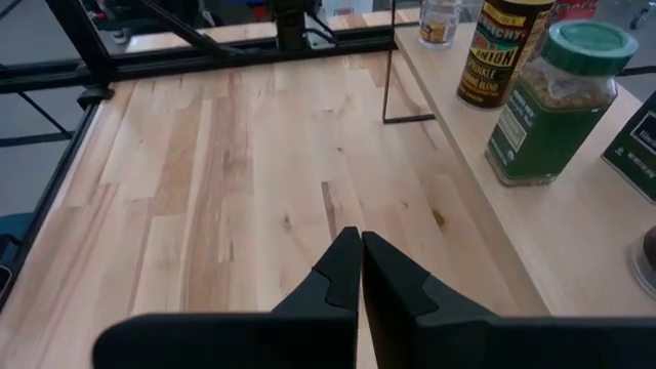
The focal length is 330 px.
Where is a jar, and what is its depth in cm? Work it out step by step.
Position in the image: (564, 93)
Endpoints: (518, 77), (594, 127)
Size in pixels = sqrt((594 - 518)^2 + (127 - 77)^2) = 91 px
True size: about 5.5 cm
Distance = focal length * true size / size in pixels = 330 * 5.5 / 91 = 19.9 cm
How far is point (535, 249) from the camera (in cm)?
22.0
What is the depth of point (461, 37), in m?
0.410
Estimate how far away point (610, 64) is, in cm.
17.5
